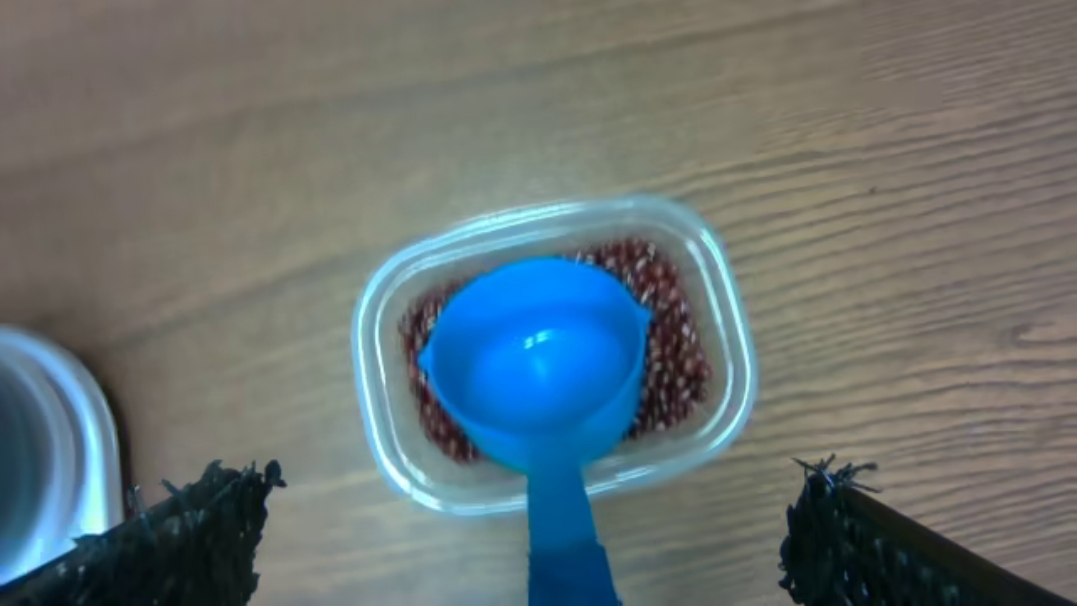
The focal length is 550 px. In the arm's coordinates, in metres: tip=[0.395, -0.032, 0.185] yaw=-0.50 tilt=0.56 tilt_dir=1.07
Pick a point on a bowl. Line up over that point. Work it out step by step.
Bowl: at (477, 489)
Where the gripper would land: (535, 427)
Offset right in the picture: about -0.023 m
Offset up in the picture: about -0.024 m
Picture right, in the arm's axes = (cos(yaw), sin(yaw)) = (cos(-0.50), sin(-0.50)) = (0.878, -0.479)
Picture up, in the arm's axes = (-sin(yaw), cos(yaw)) = (0.479, 0.878)
Move = offset right * picture right + offset up * picture up = -0.023 * (0.878, -0.479) + (-0.024) * (0.479, 0.878) = (-0.032, -0.010) m
Target = tip + move = (0.395, -0.032) + (-0.032, -0.010) = (0.363, -0.042) m
Length of the move = sqrt((-0.032)^2 + (-0.010)^2) = 0.034 m
Already lined up (within 0.02 m)? 0.034 >= 0.02, so no
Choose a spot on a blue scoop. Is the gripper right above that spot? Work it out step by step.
Blue scoop: at (535, 347)
Where the gripper would land: (535, 427)
Offset right in the picture: about 0.001 m
Offset up in the picture: about 0.034 m
Picture right, in the arm's axes = (cos(yaw), sin(yaw)) = (cos(-0.50), sin(-0.50)) = (0.878, -0.479)
Picture up, in the arm's axes = (-sin(yaw), cos(yaw)) = (0.479, 0.878)
Move = offset right * picture right + offset up * picture up = 0.001 * (0.878, -0.479) + 0.034 * (0.479, 0.878) = (0.017, 0.029) m
Target = tip + move = (0.395, -0.032) + (0.017, 0.029) = (0.412, -0.003) m
Length of the move = sqrt(0.017^2 + 0.029^2) = 0.034 m
Lined up (within 0.02 m)? 0.034 >= 0.02, so no
